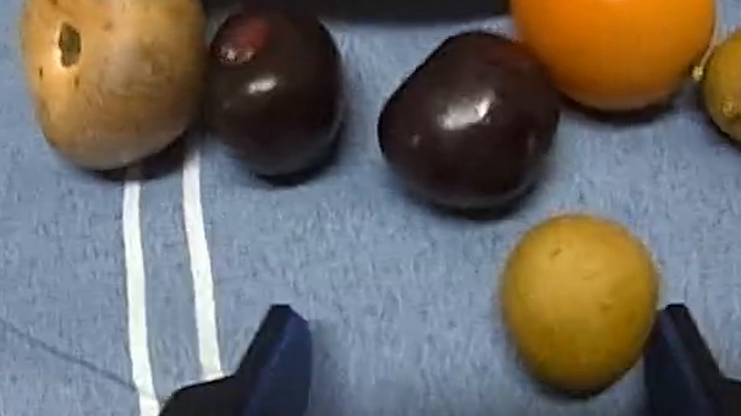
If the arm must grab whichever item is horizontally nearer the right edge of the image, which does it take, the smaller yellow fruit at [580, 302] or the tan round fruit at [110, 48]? the smaller yellow fruit
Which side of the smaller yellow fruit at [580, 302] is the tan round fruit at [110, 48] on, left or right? left
